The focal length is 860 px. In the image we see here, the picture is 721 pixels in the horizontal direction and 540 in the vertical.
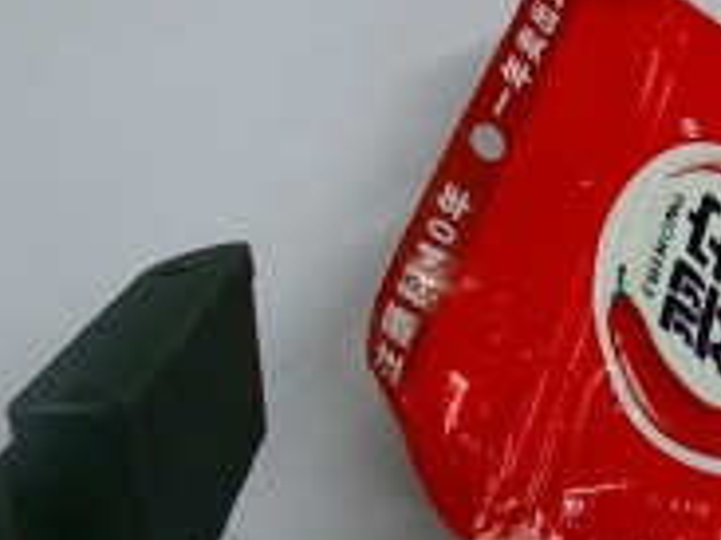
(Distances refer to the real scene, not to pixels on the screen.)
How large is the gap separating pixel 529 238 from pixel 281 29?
10.8 centimetres

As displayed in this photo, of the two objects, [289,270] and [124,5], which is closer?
[289,270]

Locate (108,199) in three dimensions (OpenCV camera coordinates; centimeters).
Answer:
(-5.8, -1.6, 21.2)

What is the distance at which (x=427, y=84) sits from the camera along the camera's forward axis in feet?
0.792

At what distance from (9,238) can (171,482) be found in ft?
0.450

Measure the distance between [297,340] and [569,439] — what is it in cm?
6.4

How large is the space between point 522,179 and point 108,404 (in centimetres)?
12.6

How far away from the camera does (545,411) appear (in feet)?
0.549

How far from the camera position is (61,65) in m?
0.236

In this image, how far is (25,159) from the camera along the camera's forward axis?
218mm

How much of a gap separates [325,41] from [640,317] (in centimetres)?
12.1

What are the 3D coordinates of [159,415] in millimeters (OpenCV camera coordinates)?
(-18, 14, 81)

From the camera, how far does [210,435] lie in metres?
0.092

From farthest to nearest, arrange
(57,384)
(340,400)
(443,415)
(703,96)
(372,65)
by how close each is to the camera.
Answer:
(372,65), (703,96), (340,400), (443,415), (57,384)

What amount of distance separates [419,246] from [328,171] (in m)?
0.060

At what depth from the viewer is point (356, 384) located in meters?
0.187

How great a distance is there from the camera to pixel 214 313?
95 mm

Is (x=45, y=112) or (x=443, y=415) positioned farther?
(x=45, y=112)

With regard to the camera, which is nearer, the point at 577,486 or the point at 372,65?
the point at 577,486

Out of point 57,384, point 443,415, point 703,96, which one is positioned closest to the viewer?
point 57,384

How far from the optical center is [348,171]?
22.2 centimetres

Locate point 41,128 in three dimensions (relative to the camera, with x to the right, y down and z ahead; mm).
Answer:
(-76, -34, 223)

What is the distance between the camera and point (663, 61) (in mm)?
211
